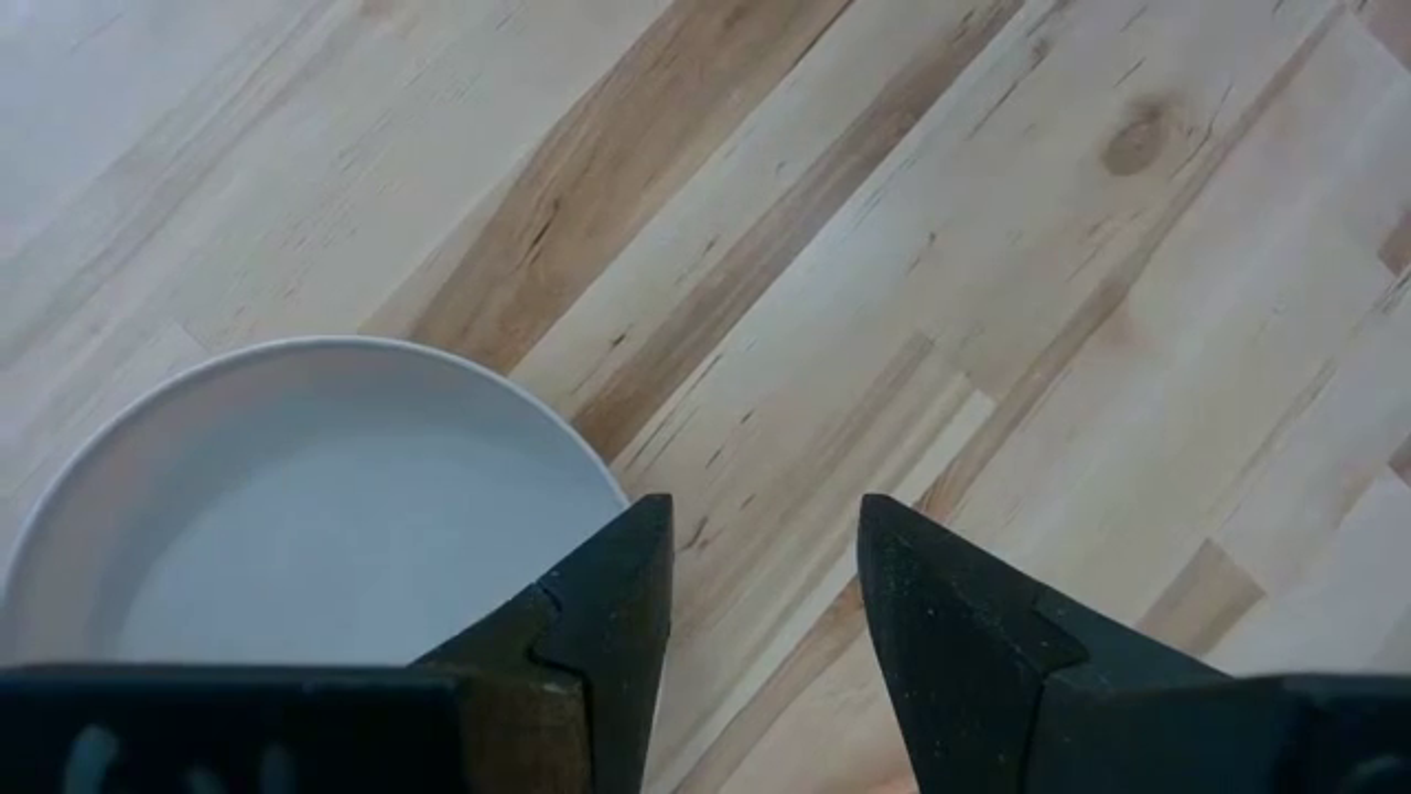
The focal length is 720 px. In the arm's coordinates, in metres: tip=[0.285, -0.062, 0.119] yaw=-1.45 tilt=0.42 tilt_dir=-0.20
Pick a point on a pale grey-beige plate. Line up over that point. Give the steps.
Pale grey-beige plate: at (336, 492)
Spot straight below the gripper: (689, 479)
Gap right in the image: about -0.112 m
Gap up in the image: about -0.004 m
Image right, in the arm's axes = (cos(yaw), sin(yaw)) = (cos(-1.45), sin(-1.45)) = (0.121, -0.993)
Image up, in the arm's axes = (-sin(yaw), cos(yaw)) = (0.993, 0.121)
Move = gap right * image right + gap up * image up = -0.112 * (0.121, -0.993) + (-0.004) * (0.993, 0.121) = (-0.018, 0.111) m
Goal = tip + move = (0.285, -0.062) + (-0.018, 0.111) = (0.267, 0.049) m
Length of the move = sqrt((-0.018)^2 + 0.111^2) = 0.112 m
Lined up before the move (within 0.02 m)? 0.112 >= 0.02, so no
